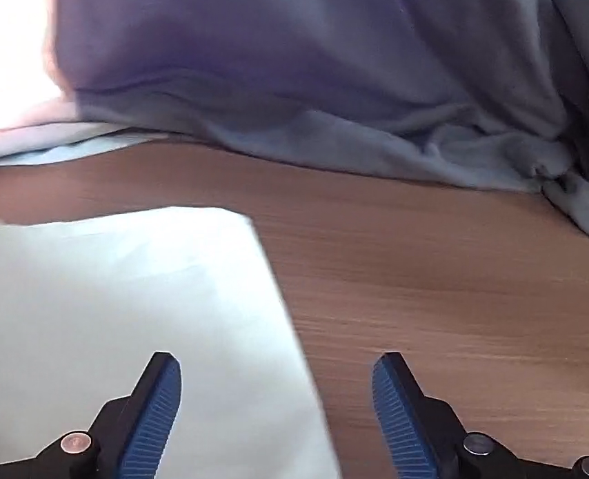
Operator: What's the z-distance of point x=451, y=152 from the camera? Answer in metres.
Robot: 0.37 metres
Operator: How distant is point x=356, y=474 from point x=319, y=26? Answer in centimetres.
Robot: 32 centimetres
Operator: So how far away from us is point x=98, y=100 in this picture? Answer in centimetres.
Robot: 40 centimetres
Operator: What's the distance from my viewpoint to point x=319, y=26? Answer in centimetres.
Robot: 32 centimetres
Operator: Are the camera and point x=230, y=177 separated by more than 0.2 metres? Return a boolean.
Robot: true
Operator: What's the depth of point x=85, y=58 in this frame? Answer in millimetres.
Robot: 355 millimetres
